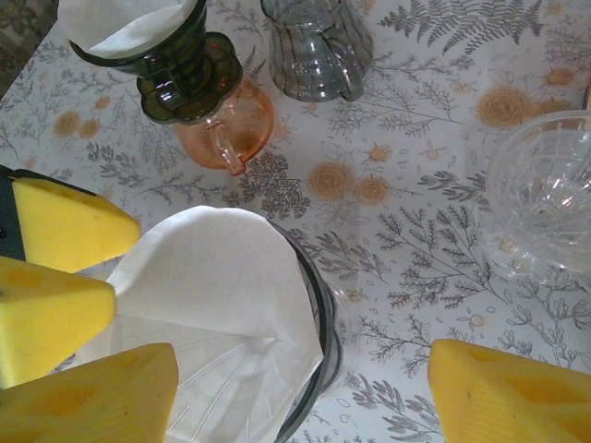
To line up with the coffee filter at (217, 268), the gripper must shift left.
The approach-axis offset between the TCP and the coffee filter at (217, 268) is 3.1 in.
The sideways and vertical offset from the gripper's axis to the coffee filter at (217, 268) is 1.6 in to the left and 0.9 in down.
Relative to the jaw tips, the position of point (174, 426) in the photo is lower.
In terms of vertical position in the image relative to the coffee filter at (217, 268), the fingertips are further down.
